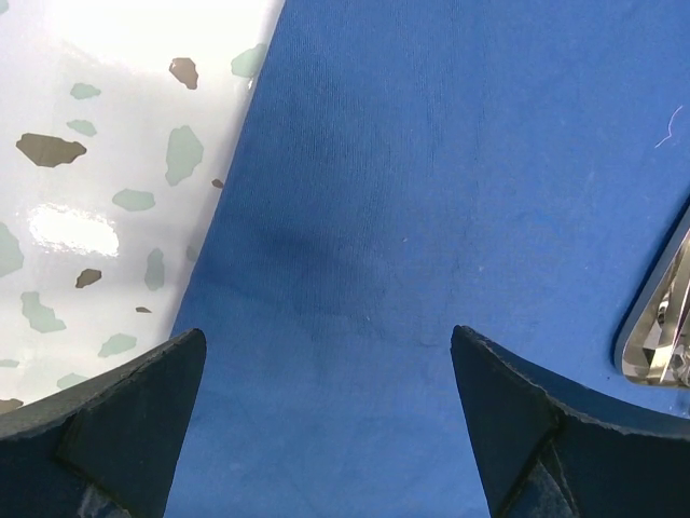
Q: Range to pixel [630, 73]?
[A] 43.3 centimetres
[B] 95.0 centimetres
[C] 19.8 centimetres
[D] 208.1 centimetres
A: C
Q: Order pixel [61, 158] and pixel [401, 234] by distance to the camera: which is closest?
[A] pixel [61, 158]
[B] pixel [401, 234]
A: A
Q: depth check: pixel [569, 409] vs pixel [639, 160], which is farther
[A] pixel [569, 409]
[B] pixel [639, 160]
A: B
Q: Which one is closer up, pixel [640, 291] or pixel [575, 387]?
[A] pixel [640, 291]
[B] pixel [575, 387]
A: B
